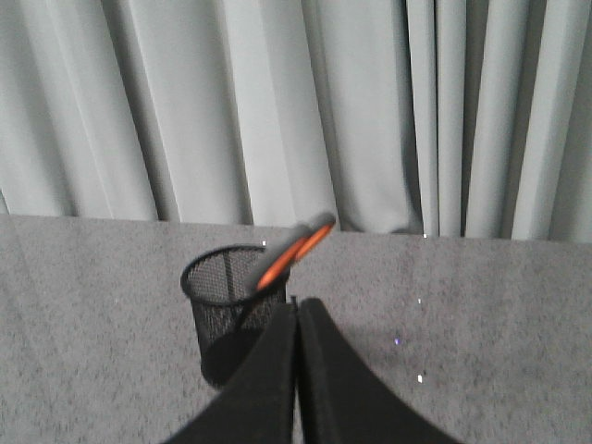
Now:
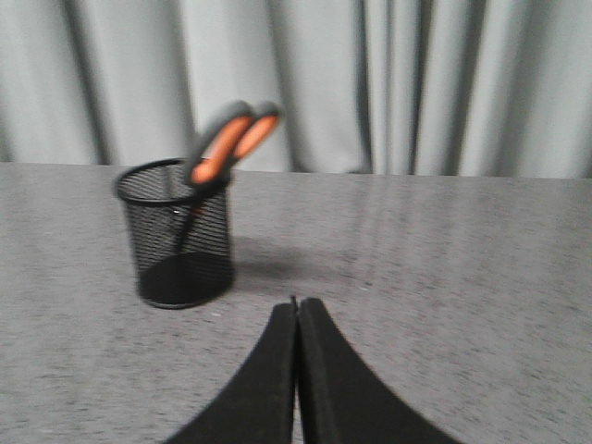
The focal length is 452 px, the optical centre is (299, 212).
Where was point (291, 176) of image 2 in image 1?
[340, 236]
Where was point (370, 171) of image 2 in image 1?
[419, 231]
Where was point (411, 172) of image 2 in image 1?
[461, 232]
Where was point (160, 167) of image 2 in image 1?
[222, 253]
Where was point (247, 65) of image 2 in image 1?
[299, 132]
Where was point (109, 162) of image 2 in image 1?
[166, 215]
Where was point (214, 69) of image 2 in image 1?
[267, 136]
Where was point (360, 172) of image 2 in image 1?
[408, 232]
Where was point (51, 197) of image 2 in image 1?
[116, 258]
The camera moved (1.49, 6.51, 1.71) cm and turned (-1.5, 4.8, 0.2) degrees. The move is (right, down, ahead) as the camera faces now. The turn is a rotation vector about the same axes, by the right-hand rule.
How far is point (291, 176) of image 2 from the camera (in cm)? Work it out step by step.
In image 1: (340, 236)
Lens distortion: small
Without the rotation = (340, 236) rotated by (1.5, -4.8, -0.2) degrees = (302, 224)
Disparity in y = 224 - 176 = 48 px
Pixels from centre = 224 - 212 = 12 px
Depth = (focal length · move down - pixels from centre · move ahead) / disparity = (452 · 6.51 - 12 · 1.71) / 48 = (2942.52 - 20.52) / 48 = 2922 / 48 = 60.9 cm
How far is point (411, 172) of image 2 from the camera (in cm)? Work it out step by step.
In image 1: (461, 232)
Lens distortion: small
Without the rotation = (461, 232) rotated by (1.5, -4.8, -0.2) degrees = (419, 219)
Disparity in y = 219 - 172 = 47 px
Pixels from centre = 219 - 212 = 7 px
Depth = (focal length · move down - pixels from centre · move ahead) / disparity = (452 · 6.51 - 7 · 1.71) / 47 = (2942.52 - 11.97) / 47 = 2930.55 / 47 = 62.4 cm
